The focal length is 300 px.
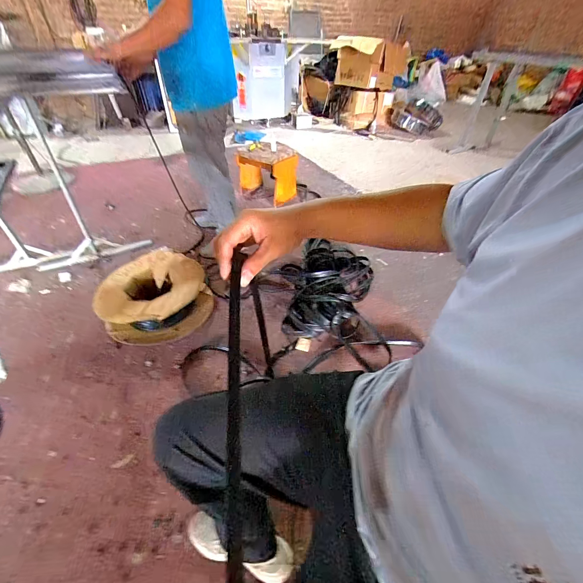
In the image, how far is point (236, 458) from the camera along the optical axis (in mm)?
494

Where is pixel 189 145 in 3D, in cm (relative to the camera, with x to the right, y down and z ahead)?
(-47.4, -67.4, 139.9)

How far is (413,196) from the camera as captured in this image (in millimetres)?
427

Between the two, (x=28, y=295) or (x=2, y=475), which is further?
(x=28, y=295)

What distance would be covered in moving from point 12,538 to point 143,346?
65.9 cm

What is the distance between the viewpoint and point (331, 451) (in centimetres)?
46.3

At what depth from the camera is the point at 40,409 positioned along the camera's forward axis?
44.01 inches

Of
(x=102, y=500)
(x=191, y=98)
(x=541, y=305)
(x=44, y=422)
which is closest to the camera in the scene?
(x=541, y=305)

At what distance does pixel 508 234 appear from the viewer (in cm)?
23.6

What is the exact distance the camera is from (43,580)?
769 millimetres

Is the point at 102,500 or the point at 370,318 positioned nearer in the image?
the point at 102,500

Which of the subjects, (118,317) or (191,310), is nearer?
(118,317)

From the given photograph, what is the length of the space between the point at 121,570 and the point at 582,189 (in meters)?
1.157

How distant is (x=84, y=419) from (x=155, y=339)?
414mm

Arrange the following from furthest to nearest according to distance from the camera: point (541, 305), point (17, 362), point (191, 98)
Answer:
1. point (191, 98)
2. point (17, 362)
3. point (541, 305)

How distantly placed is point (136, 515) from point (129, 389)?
43.1 cm

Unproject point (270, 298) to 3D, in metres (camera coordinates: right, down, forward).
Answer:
(-0.109, 0.035, 1.605)

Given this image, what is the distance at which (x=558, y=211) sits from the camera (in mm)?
202

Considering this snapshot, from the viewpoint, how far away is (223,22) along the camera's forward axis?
3.794 feet

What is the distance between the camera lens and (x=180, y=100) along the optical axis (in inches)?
60.77

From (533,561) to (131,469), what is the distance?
1093mm

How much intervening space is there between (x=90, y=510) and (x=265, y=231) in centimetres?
104.1

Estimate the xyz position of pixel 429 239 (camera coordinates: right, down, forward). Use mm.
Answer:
(207, -78, 452)
